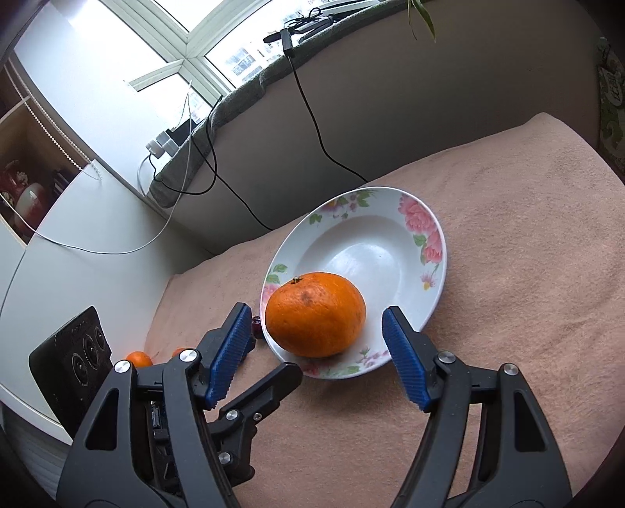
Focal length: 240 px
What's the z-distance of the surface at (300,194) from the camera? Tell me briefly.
Looks like 47 cm.
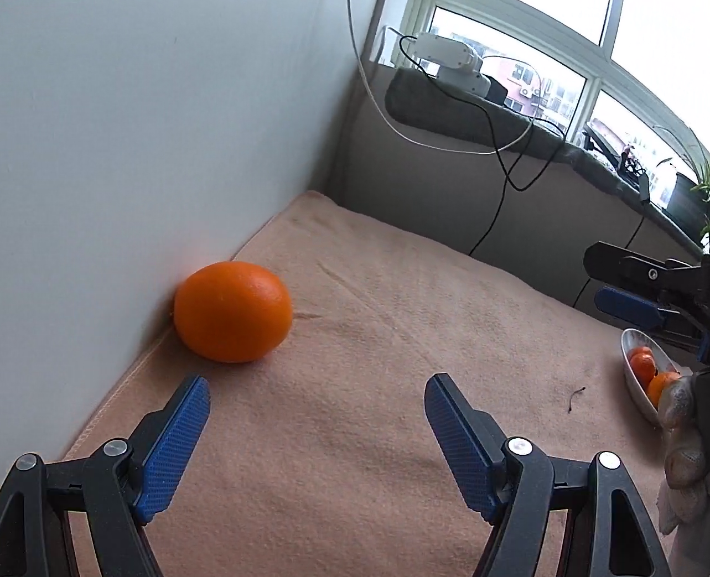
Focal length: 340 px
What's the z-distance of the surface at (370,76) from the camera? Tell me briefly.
Looks like 44 cm.
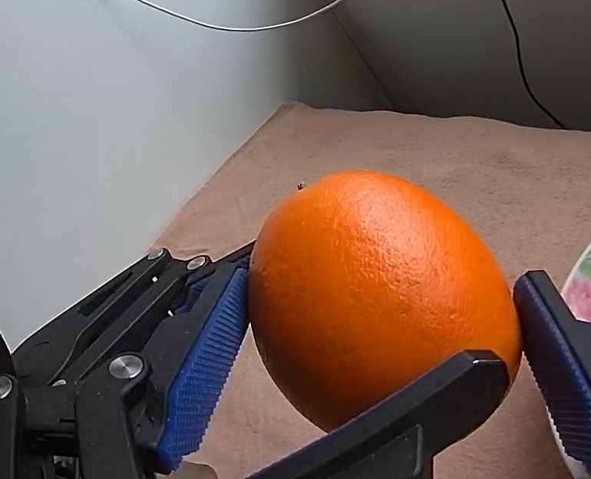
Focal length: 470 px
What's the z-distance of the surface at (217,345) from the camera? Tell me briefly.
Looks like 10 cm.
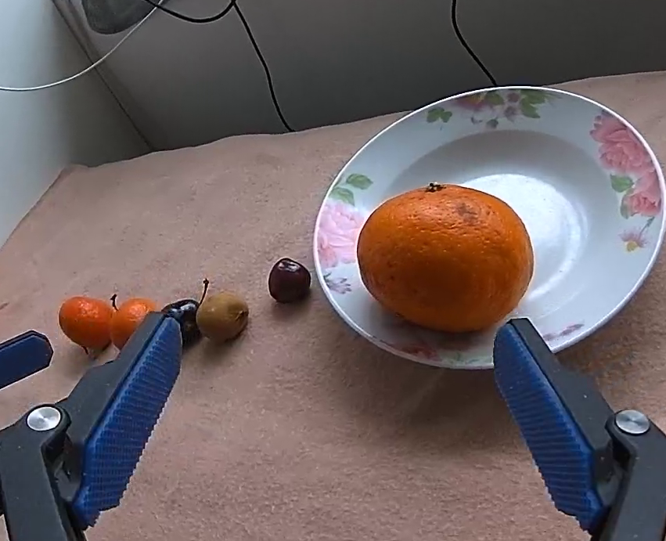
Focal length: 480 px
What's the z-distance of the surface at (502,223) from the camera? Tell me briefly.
Looks like 17 cm.
